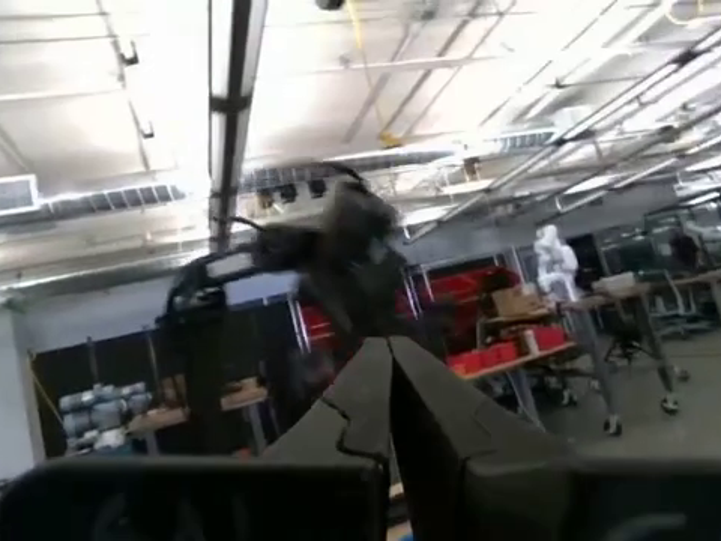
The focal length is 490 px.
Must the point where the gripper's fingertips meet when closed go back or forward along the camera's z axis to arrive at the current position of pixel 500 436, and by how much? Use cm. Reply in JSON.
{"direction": "back", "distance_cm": 4.7}

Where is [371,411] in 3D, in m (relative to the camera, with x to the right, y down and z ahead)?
(0.002, 0.020, 0.070)

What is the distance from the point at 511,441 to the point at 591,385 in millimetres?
4571

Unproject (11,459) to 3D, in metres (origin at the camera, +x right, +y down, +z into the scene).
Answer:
(-2.510, 1.354, 3.320)

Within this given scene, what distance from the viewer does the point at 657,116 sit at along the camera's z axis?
453.3 cm

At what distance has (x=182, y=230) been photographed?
386.7cm

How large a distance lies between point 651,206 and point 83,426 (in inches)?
209.60

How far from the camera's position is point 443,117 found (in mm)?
3855

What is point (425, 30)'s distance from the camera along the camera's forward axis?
9.485 feet

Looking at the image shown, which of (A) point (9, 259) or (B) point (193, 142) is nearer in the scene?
(B) point (193, 142)

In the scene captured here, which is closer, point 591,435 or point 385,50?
point 385,50

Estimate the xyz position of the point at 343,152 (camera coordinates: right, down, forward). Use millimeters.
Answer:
(-142, -936, 3844)

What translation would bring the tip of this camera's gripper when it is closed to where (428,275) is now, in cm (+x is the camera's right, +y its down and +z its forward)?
(55.8, 2.4, 396.9)

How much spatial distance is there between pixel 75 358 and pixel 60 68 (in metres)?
1.84

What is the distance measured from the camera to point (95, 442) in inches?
86.82

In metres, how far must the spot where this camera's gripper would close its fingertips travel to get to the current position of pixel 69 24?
2.69

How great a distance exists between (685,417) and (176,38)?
3797mm

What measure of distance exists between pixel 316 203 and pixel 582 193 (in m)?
2.77

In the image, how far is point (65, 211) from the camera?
10.375ft

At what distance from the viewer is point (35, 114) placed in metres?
2.58

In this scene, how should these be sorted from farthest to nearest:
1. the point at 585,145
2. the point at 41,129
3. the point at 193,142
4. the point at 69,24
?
1. the point at 585,145
2. the point at 193,142
3. the point at 41,129
4. the point at 69,24

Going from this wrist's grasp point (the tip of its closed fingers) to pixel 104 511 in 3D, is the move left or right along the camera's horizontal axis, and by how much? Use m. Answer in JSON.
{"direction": "left", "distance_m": 0.023}

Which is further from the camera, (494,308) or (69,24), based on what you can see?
(494,308)

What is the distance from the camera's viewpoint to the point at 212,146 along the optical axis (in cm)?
236.9

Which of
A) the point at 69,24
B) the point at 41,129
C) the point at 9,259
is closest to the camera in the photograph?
the point at 69,24

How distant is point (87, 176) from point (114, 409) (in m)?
1.74

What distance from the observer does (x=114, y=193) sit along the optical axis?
3.19 metres
